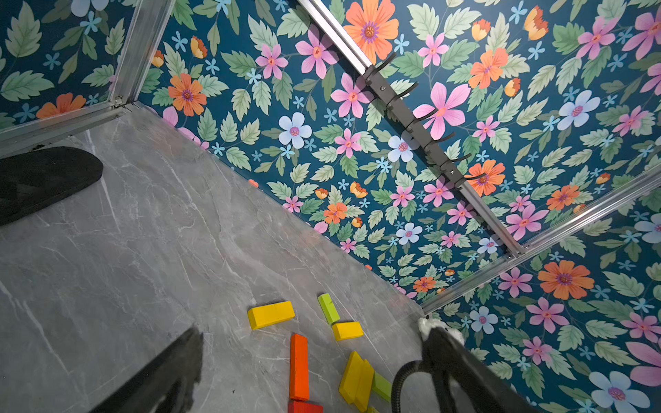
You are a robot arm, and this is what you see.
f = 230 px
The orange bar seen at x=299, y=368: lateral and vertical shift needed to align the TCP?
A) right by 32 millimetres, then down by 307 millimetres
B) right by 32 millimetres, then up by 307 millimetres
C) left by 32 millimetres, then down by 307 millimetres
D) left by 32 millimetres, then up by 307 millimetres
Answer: C
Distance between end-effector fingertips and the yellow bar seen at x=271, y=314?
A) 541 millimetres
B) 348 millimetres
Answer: B
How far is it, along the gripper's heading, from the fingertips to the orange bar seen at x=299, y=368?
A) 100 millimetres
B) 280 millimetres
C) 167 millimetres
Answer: C
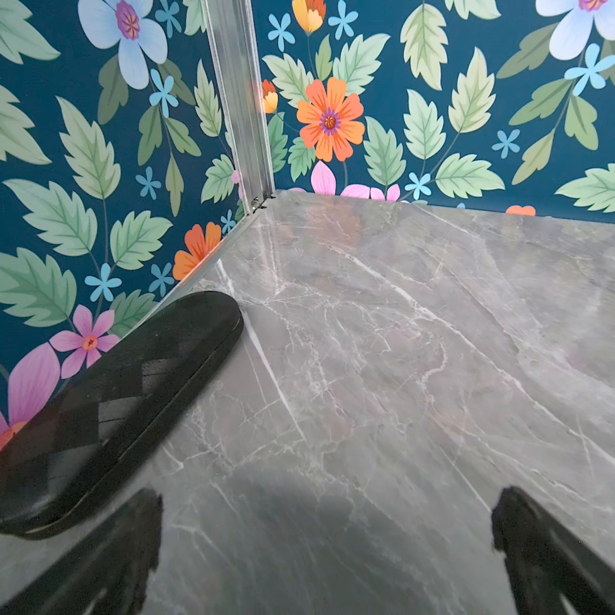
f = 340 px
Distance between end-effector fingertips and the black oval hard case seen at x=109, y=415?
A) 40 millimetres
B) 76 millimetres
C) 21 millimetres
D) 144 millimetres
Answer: D
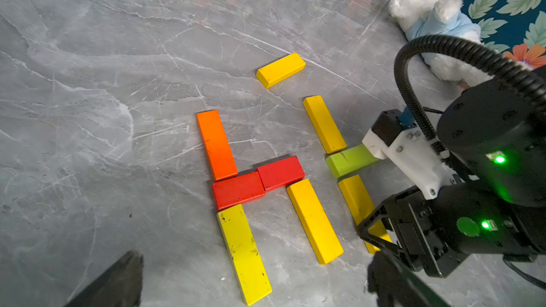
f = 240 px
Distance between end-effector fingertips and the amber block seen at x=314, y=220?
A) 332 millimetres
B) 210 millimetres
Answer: B
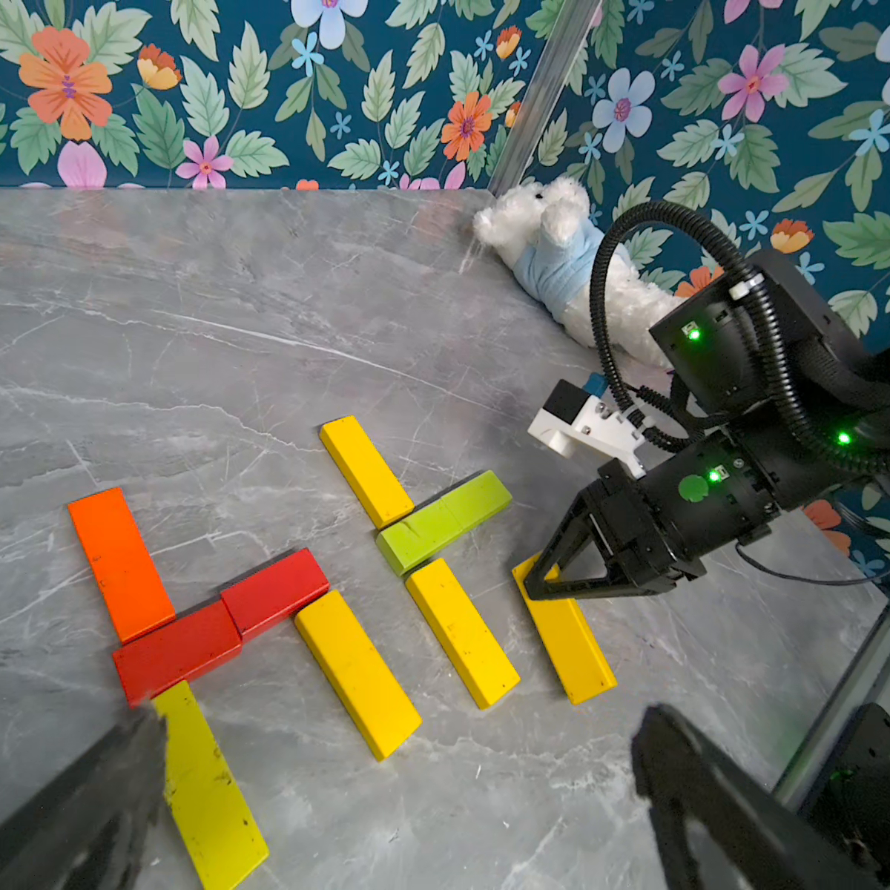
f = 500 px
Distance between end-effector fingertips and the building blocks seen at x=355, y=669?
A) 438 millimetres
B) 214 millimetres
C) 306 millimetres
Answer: B
